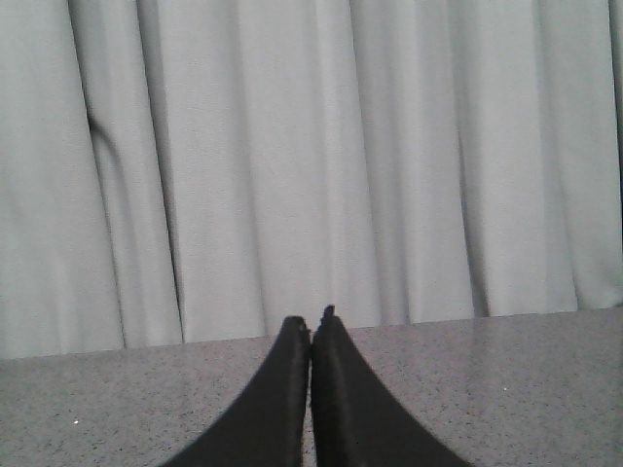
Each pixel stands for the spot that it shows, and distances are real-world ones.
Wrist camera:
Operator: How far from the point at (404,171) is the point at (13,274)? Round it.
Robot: About 51cm.
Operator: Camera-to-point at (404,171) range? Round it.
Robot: About 64cm.
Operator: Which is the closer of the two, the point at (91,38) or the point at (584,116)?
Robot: The point at (91,38).
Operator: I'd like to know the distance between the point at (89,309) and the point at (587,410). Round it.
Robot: About 55cm.
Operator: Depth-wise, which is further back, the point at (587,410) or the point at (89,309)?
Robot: The point at (89,309).
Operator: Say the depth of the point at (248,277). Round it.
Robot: About 63cm.
